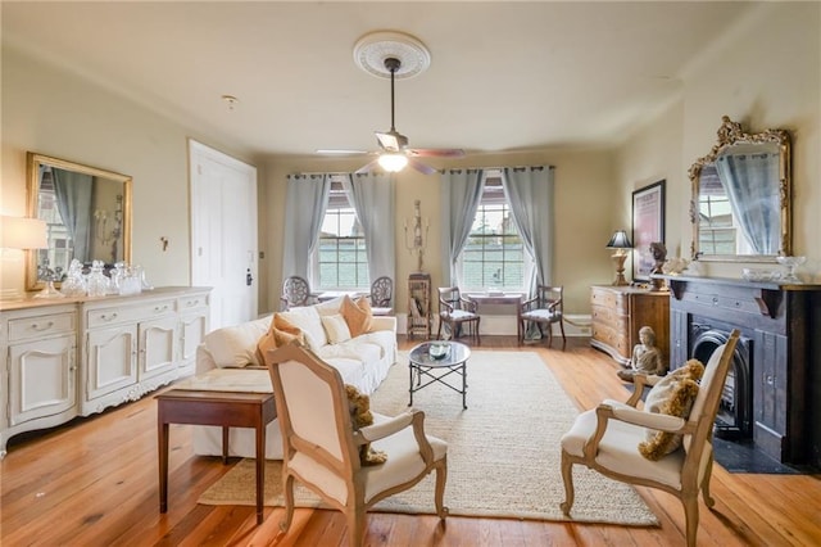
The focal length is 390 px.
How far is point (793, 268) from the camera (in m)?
2.354
